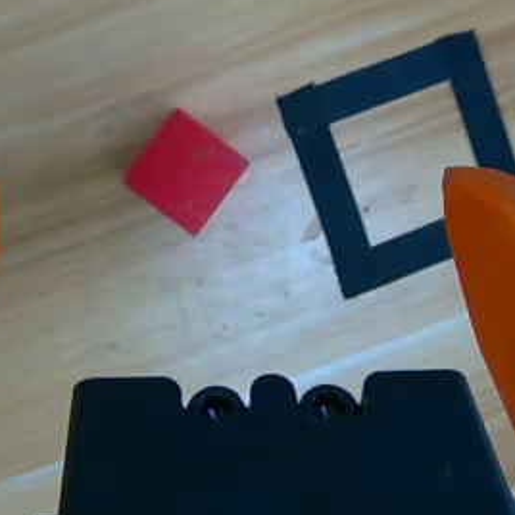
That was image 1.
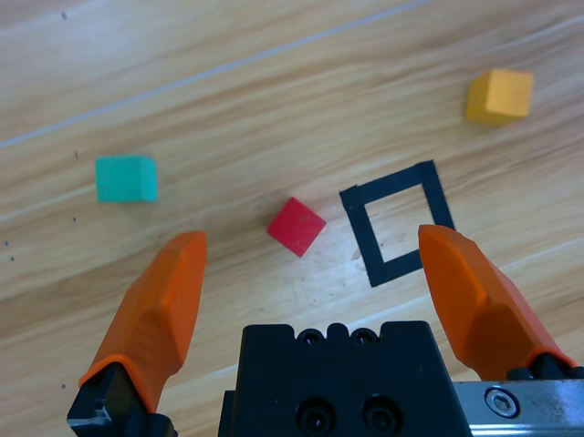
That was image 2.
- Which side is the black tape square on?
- right
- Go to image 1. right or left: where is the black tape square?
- right
